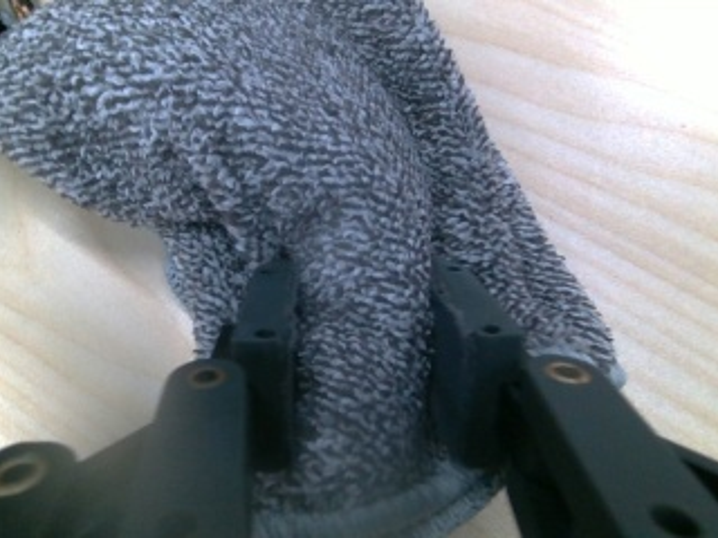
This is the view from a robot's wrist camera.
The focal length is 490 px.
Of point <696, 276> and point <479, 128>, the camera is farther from point <696, 276>.
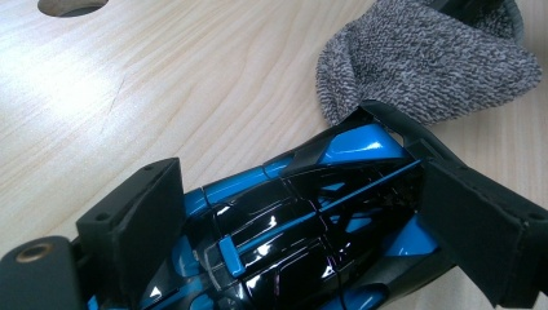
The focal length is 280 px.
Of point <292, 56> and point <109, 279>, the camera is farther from point <292, 56>.
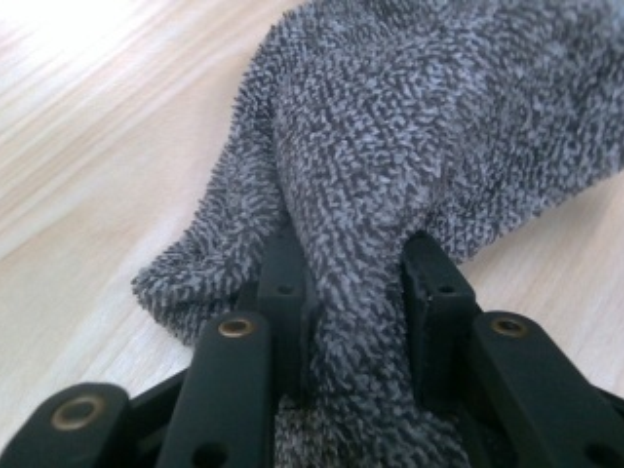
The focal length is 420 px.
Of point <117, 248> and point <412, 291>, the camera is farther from point <117, 248>.
